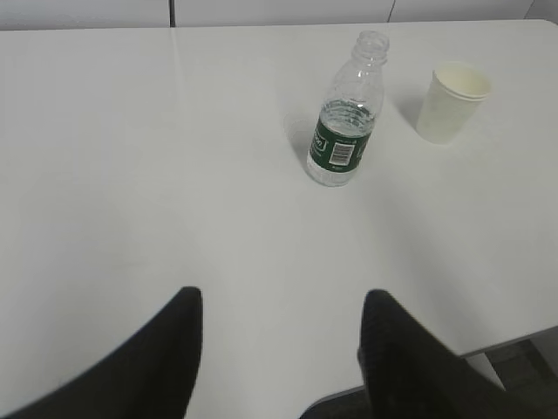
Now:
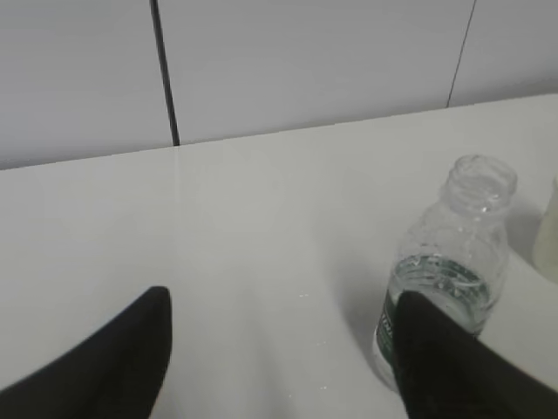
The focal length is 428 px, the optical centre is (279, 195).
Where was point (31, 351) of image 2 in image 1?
[89, 143]
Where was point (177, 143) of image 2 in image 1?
[173, 25]
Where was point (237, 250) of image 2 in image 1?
[222, 103]
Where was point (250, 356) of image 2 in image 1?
[231, 159]
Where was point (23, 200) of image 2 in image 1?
[57, 52]
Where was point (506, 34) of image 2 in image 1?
out of view
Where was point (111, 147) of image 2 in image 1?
[119, 22]
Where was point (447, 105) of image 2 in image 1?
[390, 22]
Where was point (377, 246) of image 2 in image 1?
[319, 110]
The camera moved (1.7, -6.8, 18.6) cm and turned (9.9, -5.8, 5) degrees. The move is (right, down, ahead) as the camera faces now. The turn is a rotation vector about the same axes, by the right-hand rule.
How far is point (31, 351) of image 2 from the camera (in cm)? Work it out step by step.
In image 1: (89, 143)
Lens distortion: small
With the camera's turn undone = (89, 143) rotated by (-9.9, 5.8, -5) degrees = (139, 232)
Parallax in y = 232 - 351 = -119 px
Pixels from centre = 232 - 195 = 37 px
Depth = (focal length * move down - pixels from centre * move ahead) / parallax = (428 * (-6.8) - 37 * 18.6) / (-119) = (-2910.4 - 688.2) / (-119) = -3598.6 / (-119) = 30.2 cm
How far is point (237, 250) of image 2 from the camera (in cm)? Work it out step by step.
In image 1: (222, 103)
Lens distortion: small
With the camera's turn undone = (222, 103) rotated by (-9.9, 5.8, -5) degrees = (262, 182)
Parallax in y = 182 - 250 = -68 px
Pixels from centre = 182 - 195 = -13 px
Depth = (focal length * move down - pixels from centre * move ahead) / parallax = (428 * (-6.8) - (-13) * 18.6) / (-68) = (-2910.4 - (-241.8)) / (-68) = -2668.6 / (-68) = 39.2 cm
